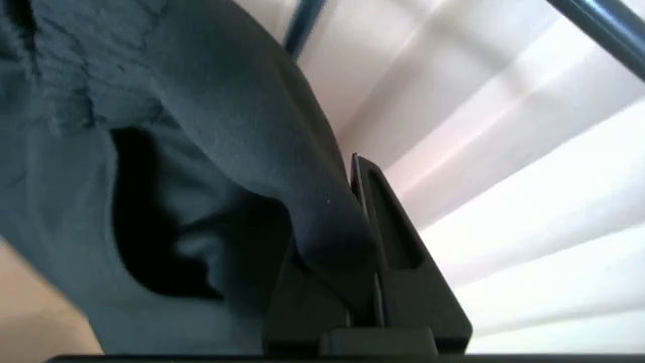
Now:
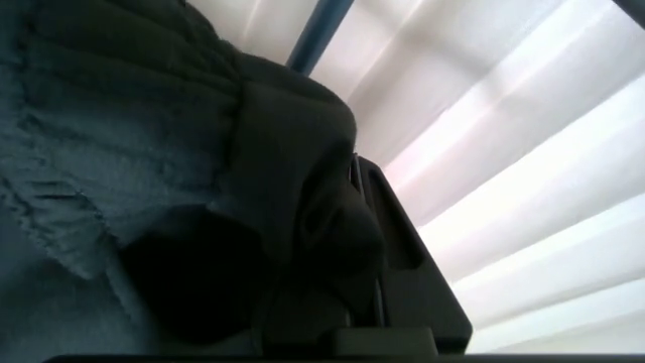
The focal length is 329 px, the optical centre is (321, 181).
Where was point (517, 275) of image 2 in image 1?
[540, 283]
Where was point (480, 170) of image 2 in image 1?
[500, 167]
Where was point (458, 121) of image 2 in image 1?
[478, 114]
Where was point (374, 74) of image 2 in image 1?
[396, 62]
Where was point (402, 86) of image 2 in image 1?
[423, 75]
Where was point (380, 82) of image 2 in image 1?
[402, 70]
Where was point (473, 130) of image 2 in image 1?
[493, 125]
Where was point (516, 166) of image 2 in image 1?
[539, 166]
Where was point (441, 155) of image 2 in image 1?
[461, 148]
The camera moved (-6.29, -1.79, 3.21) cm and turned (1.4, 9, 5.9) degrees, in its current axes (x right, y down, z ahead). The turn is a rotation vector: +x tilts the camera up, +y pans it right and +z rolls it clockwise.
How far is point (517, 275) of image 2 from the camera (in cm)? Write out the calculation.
Same point in image 1: (540, 283)
Lens distortion: small
Without the rotation = (540, 283) rotated by (-1.4, -9, -5.9) degrees = (482, 264)
Disparity in x = 482 - 517 = -35 px
Pixels from centre = 482 - 321 = 161 px
Depth = (focal length * move right - pixels from centre * move ahead) / disparity = (329 * (-6.29) - 161 * 3.21) / (-35) = (-2069.41 - 516.81) / (-35) = -2586.22 / (-35) = 73.9 cm
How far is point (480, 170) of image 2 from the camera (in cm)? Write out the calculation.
Same point in image 1: (500, 167)
Lens distortion: small
Without the rotation = (500, 167) rotated by (-1.4, -9, -5.9) degrees = (436, 161)
Disparity in x = 436 - 480 = -44 px
Pixels from centre = 436 - 321 = 115 px
Depth = (focal length * move right - pixels from centre * move ahead) / disparity = (329 * (-6.29) - 115 * 3.21) / (-44) = (-2069.41 - 369.15) / (-44) = -2438.56 / (-44) = 55.4 cm
